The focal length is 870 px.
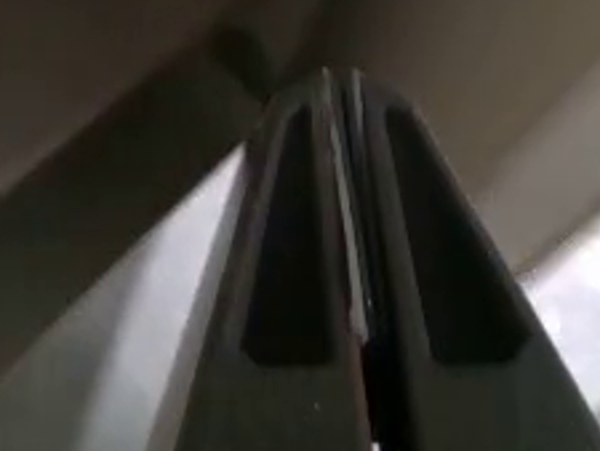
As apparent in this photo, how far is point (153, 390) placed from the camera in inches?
30.84

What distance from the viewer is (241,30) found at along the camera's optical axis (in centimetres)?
69.7

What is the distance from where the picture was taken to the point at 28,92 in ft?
1.351

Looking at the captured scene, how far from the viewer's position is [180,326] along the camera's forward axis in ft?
2.687

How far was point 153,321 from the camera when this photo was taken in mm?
807

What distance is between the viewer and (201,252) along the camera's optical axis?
0.859m

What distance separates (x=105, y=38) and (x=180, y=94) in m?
0.342

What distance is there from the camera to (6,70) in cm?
41.4

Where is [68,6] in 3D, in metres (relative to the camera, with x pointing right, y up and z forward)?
(-0.122, 0.115, 0.445)

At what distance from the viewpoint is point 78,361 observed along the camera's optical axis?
29.92 inches

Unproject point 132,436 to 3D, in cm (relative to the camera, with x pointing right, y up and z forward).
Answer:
(-14.5, -17.9, 75.9)

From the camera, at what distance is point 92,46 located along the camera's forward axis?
0.435 meters

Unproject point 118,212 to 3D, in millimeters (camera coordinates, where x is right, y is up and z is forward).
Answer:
(-150, 12, 712)
